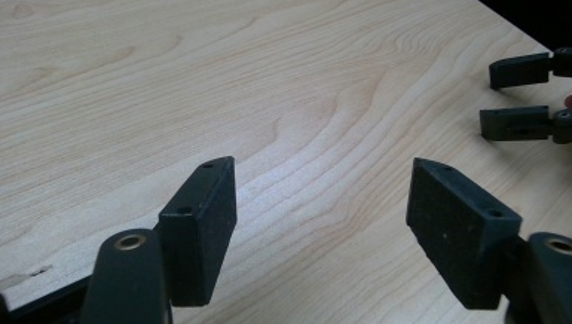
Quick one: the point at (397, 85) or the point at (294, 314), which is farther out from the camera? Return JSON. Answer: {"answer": "point at (397, 85)"}
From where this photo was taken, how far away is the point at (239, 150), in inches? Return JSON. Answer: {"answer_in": 7.3}
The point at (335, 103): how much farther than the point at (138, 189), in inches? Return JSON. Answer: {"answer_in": 2.5}
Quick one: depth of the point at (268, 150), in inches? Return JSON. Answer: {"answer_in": 7.4}
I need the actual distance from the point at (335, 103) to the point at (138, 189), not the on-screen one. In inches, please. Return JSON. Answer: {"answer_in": 5.3}
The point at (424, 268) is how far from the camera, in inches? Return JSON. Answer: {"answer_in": 6.6}
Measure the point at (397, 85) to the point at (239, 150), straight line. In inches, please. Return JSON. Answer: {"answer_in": 5.5}
